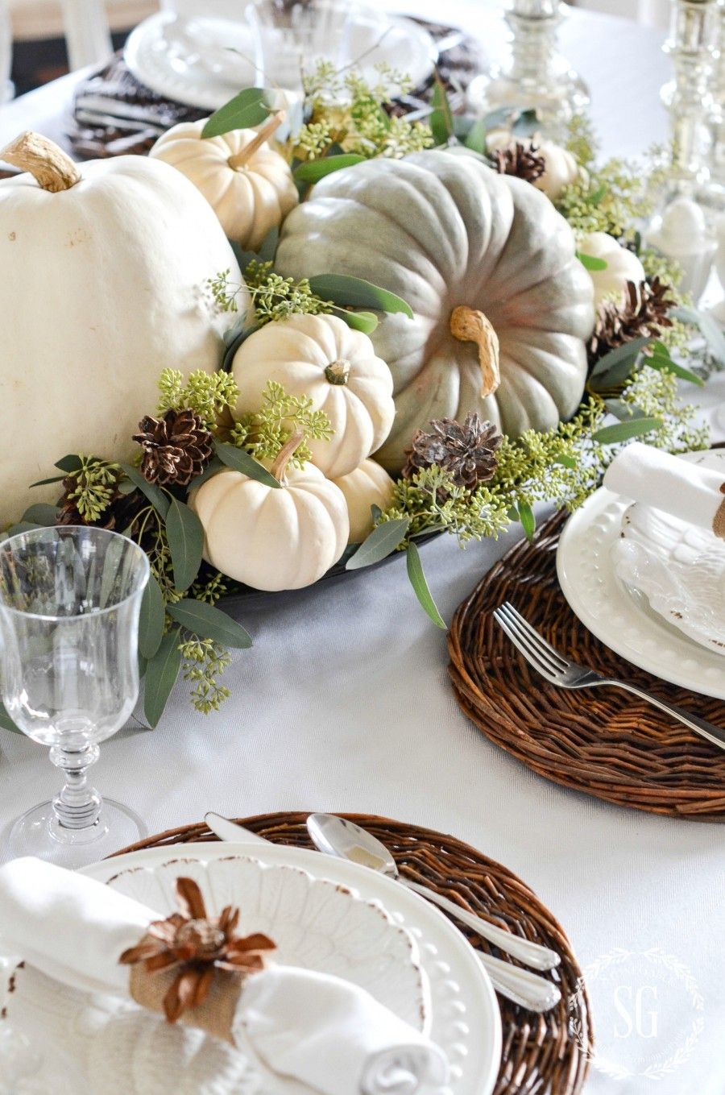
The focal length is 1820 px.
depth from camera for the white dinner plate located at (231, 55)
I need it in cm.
181.6 centimeters from the camera.
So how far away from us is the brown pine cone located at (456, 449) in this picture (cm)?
115.4 centimeters from the camera.
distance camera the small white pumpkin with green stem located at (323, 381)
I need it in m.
Approximately 1.135 meters.
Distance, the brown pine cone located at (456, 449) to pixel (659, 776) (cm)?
Roughly 25.1 centimeters in a straight line.
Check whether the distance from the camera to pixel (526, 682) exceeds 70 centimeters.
yes
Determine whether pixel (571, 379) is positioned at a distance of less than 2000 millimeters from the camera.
yes
